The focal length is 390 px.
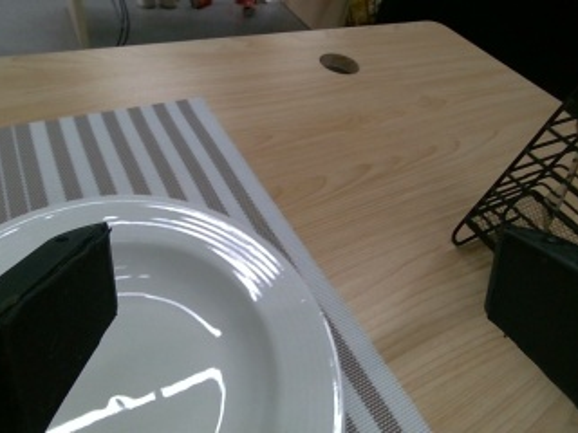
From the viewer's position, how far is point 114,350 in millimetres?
200

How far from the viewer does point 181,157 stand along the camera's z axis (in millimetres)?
315

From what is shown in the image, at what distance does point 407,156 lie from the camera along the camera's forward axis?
1.232 ft

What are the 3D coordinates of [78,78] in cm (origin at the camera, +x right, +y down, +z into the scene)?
(-20.1, -13.2, 36.0)

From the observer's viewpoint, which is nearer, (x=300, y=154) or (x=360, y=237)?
(x=360, y=237)

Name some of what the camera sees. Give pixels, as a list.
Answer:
- wire basket (569, 181)

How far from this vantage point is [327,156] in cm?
35.3

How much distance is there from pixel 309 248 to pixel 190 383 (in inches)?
4.83

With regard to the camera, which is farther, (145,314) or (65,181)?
(65,181)

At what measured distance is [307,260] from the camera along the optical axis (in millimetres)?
272

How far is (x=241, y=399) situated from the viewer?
193 millimetres

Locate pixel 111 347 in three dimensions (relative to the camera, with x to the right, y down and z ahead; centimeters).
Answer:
(-9.4, 6.9, 20.1)

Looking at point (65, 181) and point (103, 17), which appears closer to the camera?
point (65, 181)

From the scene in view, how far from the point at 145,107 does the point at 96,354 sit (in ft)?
0.762

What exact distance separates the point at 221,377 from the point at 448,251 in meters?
0.196

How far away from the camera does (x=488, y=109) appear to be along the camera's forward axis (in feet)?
1.529

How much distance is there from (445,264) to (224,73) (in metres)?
0.289

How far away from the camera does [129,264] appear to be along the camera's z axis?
0.724ft
